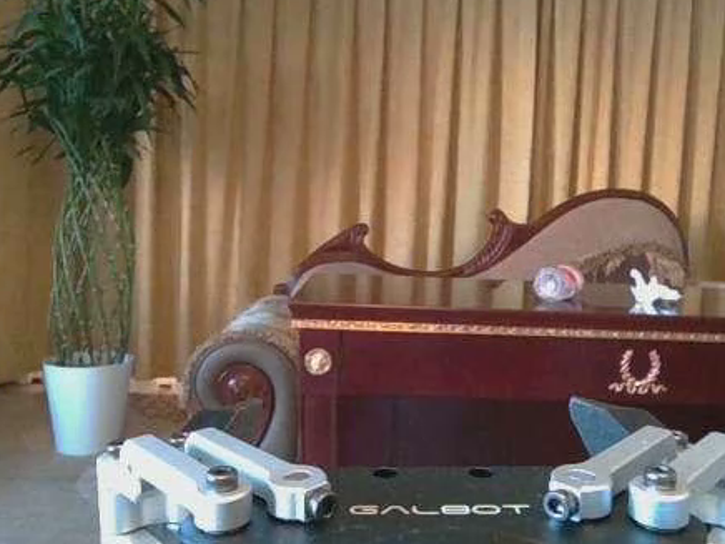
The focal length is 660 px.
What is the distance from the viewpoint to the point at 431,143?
3171mm

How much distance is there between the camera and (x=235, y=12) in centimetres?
311.6

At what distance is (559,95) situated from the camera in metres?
3.17

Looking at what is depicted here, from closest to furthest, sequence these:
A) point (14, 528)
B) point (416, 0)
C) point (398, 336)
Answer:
point (398, 336)
point (14, 528)
point (416, 0)

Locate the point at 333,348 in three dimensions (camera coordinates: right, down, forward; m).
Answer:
(-0.048, 0.127, 1.098)

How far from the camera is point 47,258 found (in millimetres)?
3243

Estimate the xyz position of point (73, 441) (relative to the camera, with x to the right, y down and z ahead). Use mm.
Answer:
(-1083, 637, 2500)

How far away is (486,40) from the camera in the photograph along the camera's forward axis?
3120 mm

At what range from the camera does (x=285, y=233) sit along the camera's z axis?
126.70 inches

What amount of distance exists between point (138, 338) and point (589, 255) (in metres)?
2.14

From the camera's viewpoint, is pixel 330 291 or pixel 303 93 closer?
pixel 330 291

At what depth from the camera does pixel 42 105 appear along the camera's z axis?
7.871ft

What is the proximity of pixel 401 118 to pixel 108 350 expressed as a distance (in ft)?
5.50

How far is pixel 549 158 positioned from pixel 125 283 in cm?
205.0

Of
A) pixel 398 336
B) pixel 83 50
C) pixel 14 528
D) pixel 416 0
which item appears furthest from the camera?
pixel 416 0

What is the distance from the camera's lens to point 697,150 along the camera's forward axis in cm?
320.3

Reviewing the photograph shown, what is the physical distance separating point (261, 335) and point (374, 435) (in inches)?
18.78

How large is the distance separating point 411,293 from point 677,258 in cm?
163.0

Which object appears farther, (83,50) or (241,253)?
(241,253)

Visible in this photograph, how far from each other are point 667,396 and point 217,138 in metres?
2.55

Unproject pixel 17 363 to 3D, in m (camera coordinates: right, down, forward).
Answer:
(-1.706, 0.452, 3.295)

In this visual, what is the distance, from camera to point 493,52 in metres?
3.14
